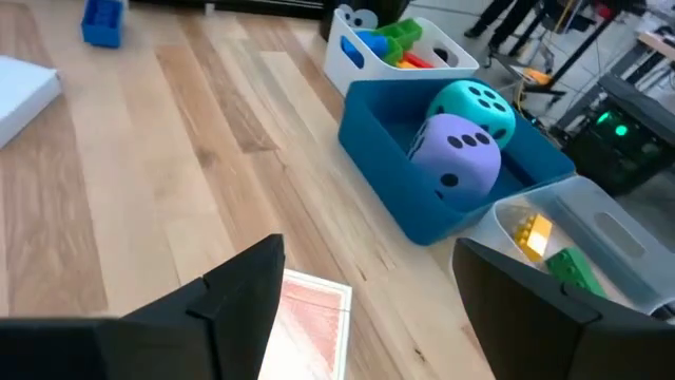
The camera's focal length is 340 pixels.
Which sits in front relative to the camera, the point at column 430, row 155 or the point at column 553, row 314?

The point at column 553, row 314

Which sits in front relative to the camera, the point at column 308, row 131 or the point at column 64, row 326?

The point at column 64, row 326

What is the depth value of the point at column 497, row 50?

3.405 m

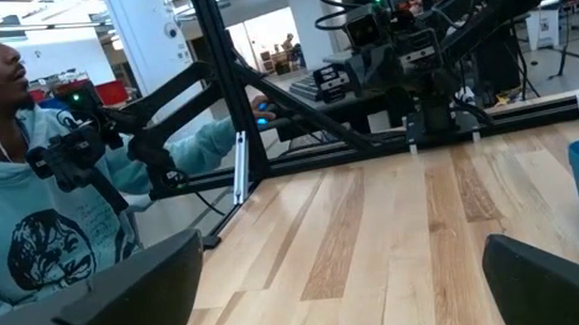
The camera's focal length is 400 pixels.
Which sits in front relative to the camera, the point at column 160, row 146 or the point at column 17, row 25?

The point at column 160, row 146

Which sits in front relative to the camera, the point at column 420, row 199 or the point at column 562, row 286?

The point at column 562, row 286

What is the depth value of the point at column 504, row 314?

0.095 m

